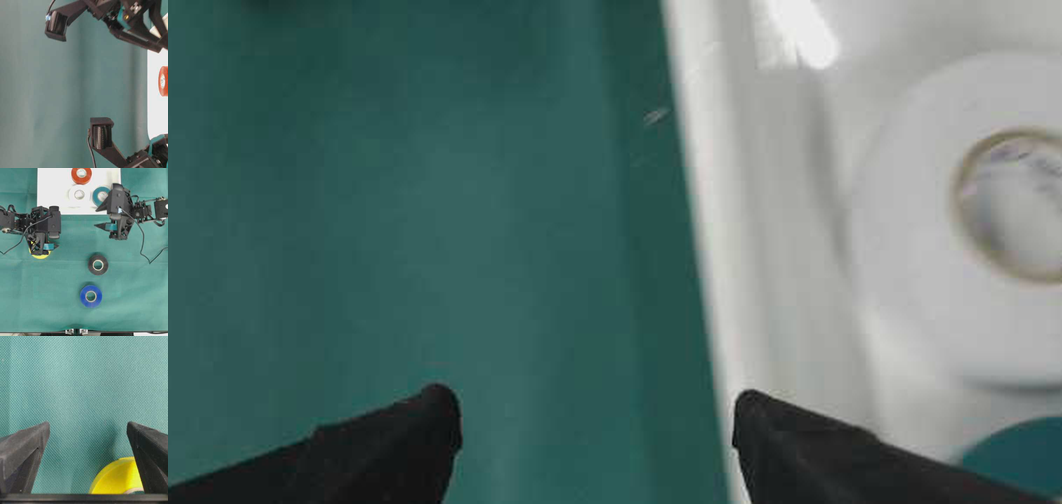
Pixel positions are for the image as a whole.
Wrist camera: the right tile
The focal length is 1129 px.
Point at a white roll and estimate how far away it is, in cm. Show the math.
Pixel: (1021, 212)
Endpoints: (1016, 52), (1016, 384)
Span in pixels = 384 − 52 = 332 px
Actual span ≈ 7.7 cm
Distance from the camera = focal length × actual span / span in pixels = 1129 × 7.7 / 332 = 26.2 cm
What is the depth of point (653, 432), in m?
0.251
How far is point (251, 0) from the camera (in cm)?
27.2
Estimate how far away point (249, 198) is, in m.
0.260
